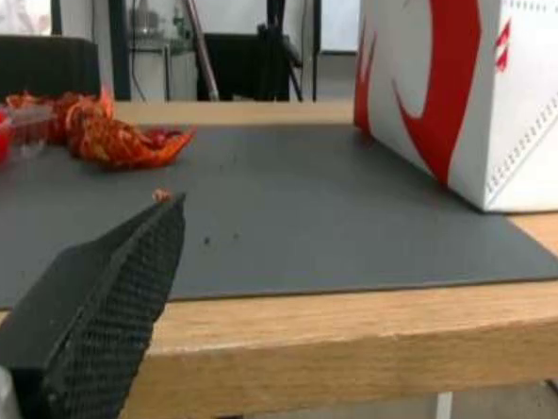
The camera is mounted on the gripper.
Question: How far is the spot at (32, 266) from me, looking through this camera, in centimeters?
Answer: around 23.0 cm

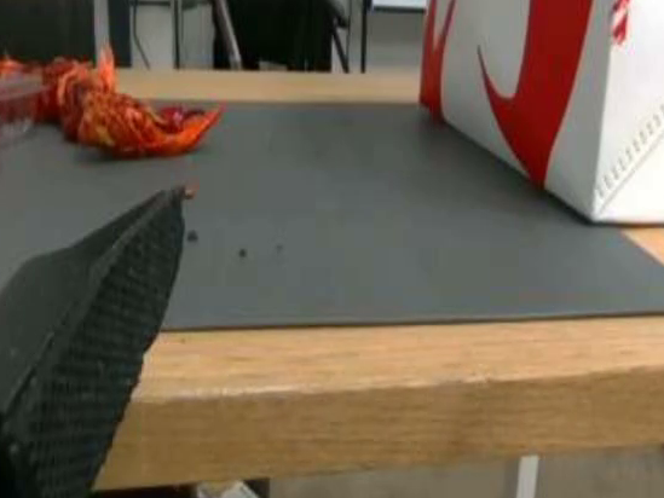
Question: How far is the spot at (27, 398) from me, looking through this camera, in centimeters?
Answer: around 7.6 cm

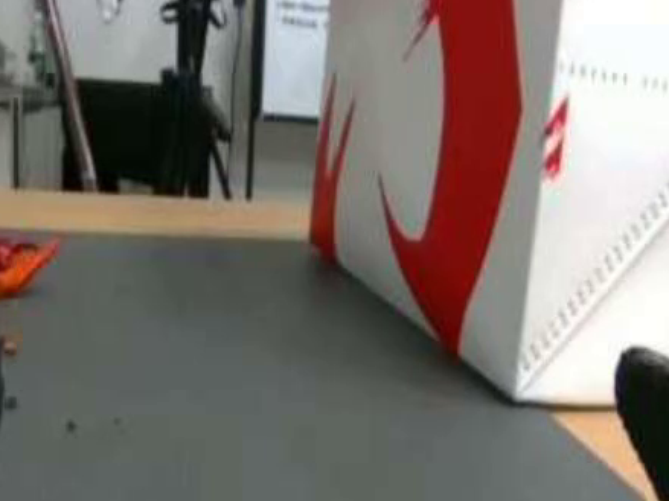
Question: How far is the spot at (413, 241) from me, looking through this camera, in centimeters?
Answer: around 36.5 cm

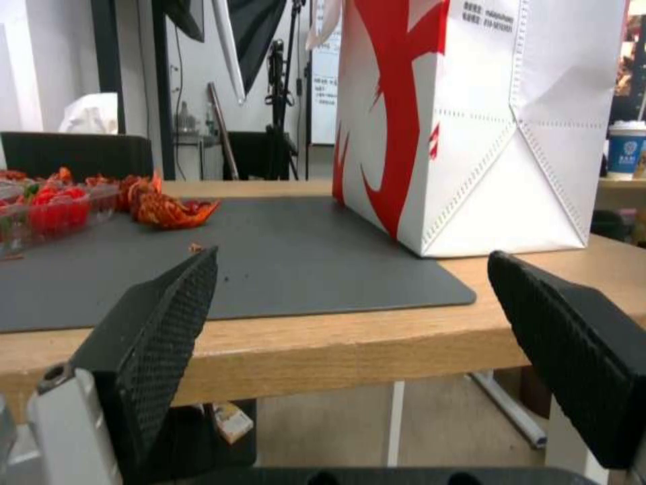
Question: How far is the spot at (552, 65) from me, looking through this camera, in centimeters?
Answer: around 29.3 cm

